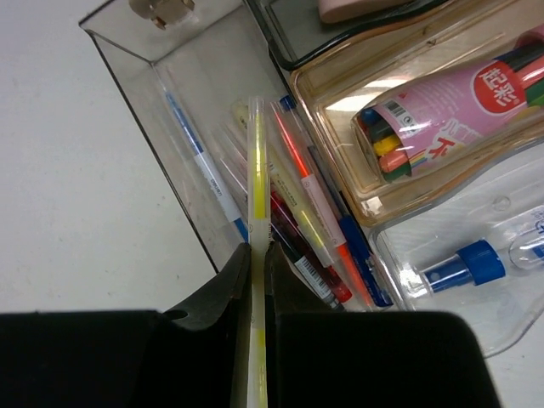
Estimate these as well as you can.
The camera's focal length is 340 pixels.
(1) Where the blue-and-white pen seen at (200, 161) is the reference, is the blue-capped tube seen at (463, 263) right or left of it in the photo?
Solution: right
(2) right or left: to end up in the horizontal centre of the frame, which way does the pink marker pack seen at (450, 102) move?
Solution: left
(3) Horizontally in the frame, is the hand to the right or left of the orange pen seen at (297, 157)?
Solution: left
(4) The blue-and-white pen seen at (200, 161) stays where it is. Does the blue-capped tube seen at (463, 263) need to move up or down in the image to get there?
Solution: up
